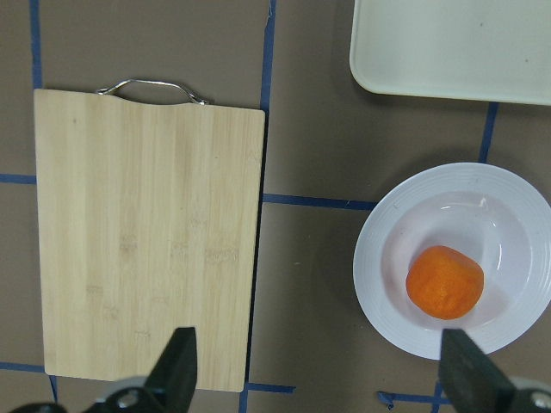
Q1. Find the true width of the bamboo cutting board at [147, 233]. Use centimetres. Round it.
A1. 24 cm

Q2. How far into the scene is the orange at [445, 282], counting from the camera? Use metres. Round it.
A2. 0.40 m

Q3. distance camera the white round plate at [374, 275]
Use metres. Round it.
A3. 0.44 m

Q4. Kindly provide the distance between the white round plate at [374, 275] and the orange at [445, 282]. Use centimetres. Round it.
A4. 7 cm

